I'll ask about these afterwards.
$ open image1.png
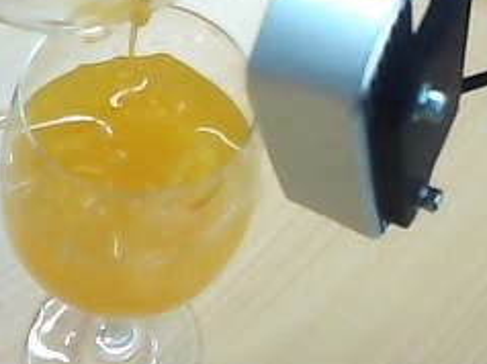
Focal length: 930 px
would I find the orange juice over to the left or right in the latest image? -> Left.
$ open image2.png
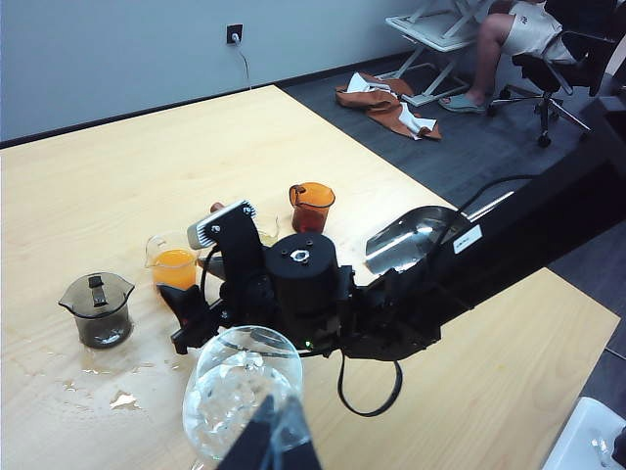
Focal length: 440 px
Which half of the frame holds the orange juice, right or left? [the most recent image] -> Left.
